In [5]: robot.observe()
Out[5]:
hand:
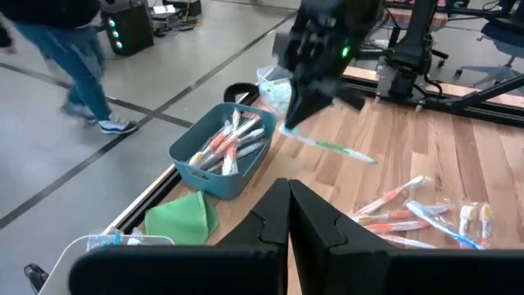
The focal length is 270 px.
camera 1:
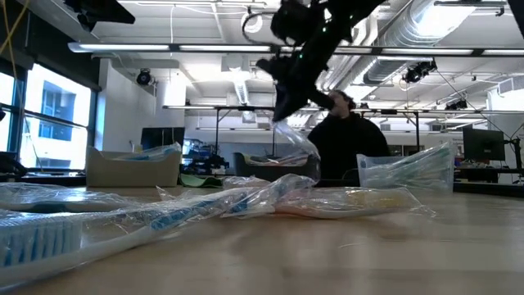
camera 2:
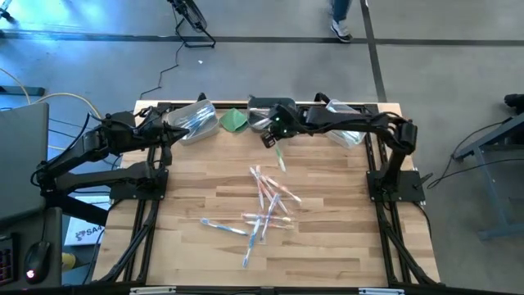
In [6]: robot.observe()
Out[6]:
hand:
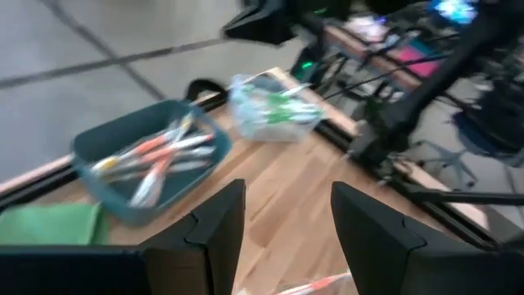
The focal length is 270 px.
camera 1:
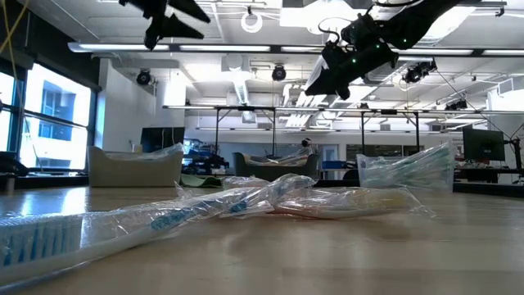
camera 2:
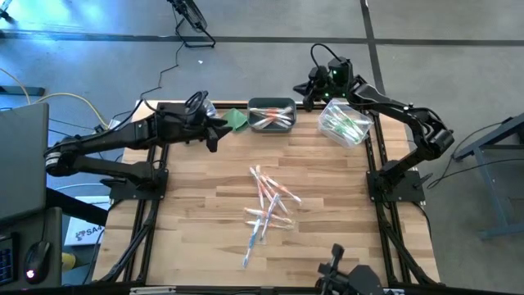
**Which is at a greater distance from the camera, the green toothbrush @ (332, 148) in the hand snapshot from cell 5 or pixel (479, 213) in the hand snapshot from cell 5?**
I think the green toothbrush @ (332, 148) in the hand snapshot from cell 5.

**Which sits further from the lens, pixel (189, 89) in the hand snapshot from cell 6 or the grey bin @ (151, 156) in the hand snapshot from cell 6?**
Farther: pixel (189, 89) in the hand snapshot from cell 6

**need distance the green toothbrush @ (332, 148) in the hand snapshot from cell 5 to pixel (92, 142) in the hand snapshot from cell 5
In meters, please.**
1.96 m or so.

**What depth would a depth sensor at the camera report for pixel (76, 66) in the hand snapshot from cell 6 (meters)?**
That's 1.75 m.

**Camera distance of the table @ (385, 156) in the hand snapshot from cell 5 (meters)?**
The depth is 0.57 m.

